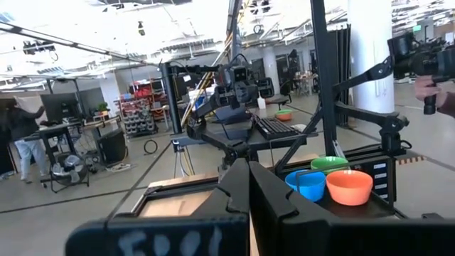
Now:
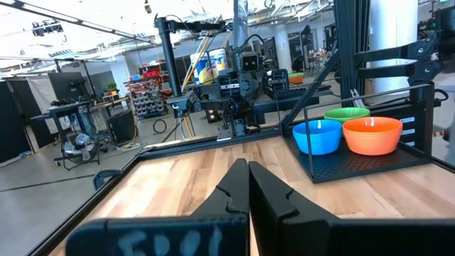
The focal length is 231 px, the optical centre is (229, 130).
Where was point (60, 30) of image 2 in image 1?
[52, 49]
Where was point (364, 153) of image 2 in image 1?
[343, 203]
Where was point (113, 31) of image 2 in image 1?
[107, 53]
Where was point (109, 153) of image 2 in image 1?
[99, 174]
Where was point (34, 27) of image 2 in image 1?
[25, 46]
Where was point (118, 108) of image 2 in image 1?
[108, 127]
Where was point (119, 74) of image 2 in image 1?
[109, 91]
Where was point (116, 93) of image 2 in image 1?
[107, 113]
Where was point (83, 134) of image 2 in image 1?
[73, 155]
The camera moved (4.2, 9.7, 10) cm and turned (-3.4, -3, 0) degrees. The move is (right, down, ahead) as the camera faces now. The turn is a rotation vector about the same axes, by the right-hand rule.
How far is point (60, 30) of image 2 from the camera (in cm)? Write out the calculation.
Match in image 1: (52, 49)
Lens distortion: small
Without the rotation = (52, 49) rotated by (3.4, 3, 0) degrees = (67, 37)
Parallax in x = 67 - 60 = 7 px, too small to triangulate
Depth ≈ 395.1 cm
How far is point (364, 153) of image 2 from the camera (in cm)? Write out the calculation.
Match in image 1: (343, 203)
Lens distortion: small
Without the rotation = (343, 203) rotated by (3.4, 3, 0) degrees = (356, 190)
Parallax in y = 190 - 153 = 37 px
Pixels from centre = 190 - 130 = 60 px
Depth = (focal length × move down - pixels from centre × move ahead) / parallax = (231 × 9.7 - 60 × 10) / 37 = (2240.7 - 600) / 37 = 1640.7 / 37 = 44.3 cm
